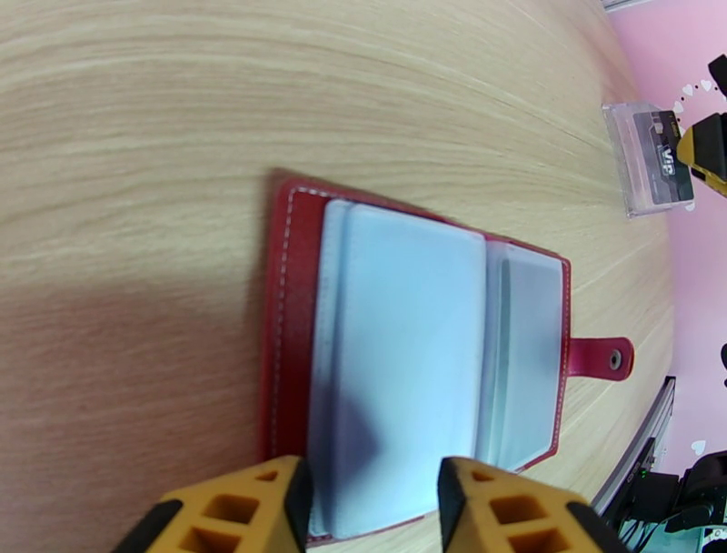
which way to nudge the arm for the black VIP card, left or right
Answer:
Right.
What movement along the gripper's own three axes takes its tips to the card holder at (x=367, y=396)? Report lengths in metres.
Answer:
0.002 meters to the left; 0.012 meters up; 0.017 meters forward.
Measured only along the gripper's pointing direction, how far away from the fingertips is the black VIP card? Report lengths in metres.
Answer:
0.199 meters.
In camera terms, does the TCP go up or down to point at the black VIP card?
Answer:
Up.
